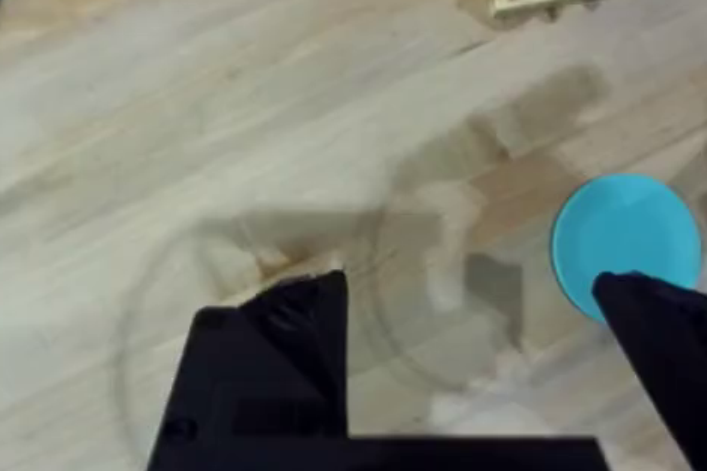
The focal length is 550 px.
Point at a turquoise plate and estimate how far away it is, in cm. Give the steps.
Position in the image: (626, 243)
Opposite edges: (553, 267), (692, 215)
Size in pixels = √((692 − 553)² + (267 − 215)²) = 148 px
Real size ≈ 11.5 cm
Distance from the camera = focal length × real size ÷ size in pixels = 550 × 11.5 ÷ 148 = 42.7 cm
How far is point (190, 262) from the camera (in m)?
0.39
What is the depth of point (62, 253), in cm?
38.0
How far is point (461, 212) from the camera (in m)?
0.41
